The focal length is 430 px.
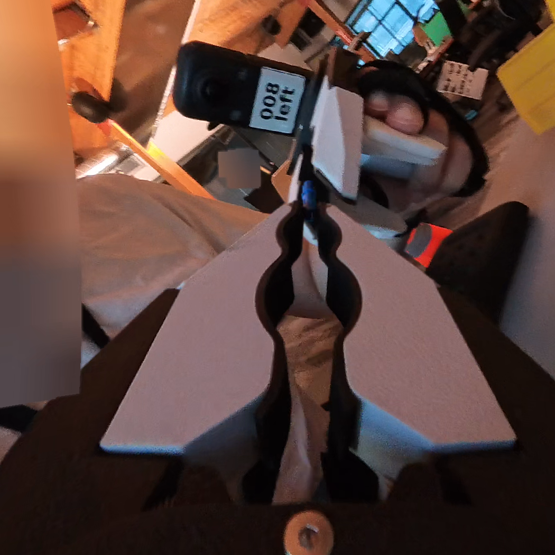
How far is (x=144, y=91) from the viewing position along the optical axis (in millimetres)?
4615

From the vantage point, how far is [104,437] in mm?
71

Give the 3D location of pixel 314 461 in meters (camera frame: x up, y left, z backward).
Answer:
(-0.167, -0.037, -0.407)

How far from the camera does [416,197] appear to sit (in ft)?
0.825

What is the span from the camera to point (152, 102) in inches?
186.84

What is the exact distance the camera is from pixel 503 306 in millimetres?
292

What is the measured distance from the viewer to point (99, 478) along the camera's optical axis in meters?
0.066

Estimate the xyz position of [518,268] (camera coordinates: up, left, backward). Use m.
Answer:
(0.008, -0.183, -0.308)

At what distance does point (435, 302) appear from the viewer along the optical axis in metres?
0.089

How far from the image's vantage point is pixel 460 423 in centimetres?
6.7

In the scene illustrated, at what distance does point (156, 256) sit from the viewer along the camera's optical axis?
0.413 metres

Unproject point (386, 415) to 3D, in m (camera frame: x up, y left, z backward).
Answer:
(-0.022, -0.018, -0.069)
